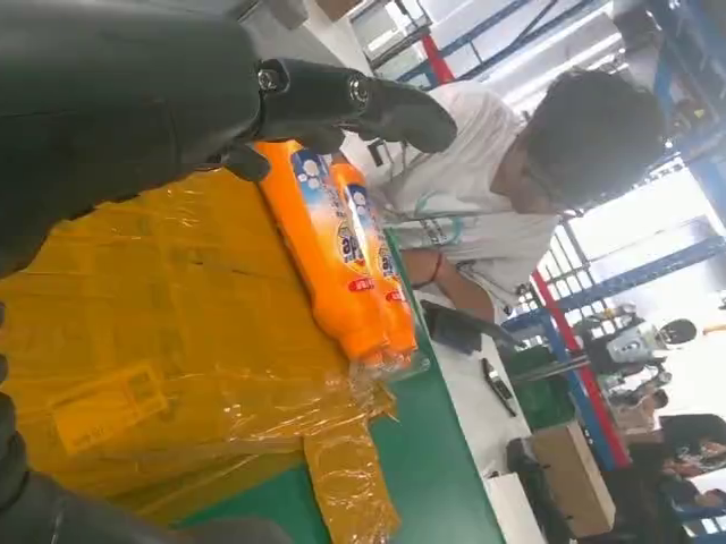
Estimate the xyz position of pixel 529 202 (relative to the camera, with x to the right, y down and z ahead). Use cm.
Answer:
(32.2, -13.6, 95.0)

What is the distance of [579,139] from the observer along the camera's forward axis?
2.576 ft

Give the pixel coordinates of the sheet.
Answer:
[144, 339]

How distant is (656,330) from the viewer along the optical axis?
262.8 centimetres

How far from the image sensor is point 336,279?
0.499 m

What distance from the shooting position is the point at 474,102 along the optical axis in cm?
96.1

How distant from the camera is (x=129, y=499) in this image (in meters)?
0.278

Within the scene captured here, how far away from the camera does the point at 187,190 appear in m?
0.437

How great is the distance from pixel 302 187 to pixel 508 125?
24.10 inches

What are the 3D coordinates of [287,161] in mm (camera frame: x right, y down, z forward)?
(-79, -116, 505)

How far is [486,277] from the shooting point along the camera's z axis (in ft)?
3.538

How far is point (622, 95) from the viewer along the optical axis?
0.765m
